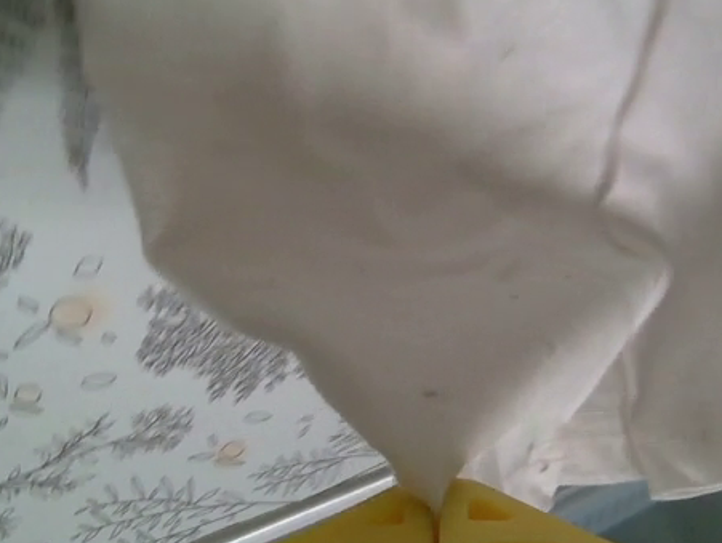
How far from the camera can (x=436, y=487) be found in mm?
86

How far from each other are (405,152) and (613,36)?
0.078 metres

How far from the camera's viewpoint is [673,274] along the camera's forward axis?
24.3cm

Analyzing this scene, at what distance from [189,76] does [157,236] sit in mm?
38

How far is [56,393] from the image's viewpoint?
17.2cm

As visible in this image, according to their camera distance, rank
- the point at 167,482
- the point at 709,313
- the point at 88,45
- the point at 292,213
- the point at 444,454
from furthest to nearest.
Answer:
the point at 709,313, the point at 167,482, the point at 292,213, the point at 88,45, the point at 444,454

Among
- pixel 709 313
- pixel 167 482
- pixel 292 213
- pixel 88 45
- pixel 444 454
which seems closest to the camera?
pixel 444 454

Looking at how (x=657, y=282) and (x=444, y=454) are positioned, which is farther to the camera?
(x=657, y=282)

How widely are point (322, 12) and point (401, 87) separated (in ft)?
0.098

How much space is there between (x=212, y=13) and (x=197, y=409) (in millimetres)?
113

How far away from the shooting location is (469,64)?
175 millimetres

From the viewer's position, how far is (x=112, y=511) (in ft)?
0.653

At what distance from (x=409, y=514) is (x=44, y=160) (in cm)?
11.4

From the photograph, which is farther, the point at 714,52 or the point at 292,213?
the point at 714,52

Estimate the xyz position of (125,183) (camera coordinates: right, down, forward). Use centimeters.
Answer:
(-5.5, -2.1, 15.3)

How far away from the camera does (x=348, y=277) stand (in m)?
0.160

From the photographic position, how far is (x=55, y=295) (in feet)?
0.523

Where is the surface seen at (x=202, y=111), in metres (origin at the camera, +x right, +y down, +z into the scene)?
(-0.037, -0.038, 0.151)

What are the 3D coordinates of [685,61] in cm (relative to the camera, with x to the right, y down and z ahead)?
(11.3, -7.3, 20.8)

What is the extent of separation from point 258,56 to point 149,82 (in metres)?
0.025

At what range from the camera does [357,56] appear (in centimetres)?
16.0

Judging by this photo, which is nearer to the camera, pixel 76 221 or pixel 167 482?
pixel 76 221

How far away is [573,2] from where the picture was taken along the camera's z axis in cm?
17.8
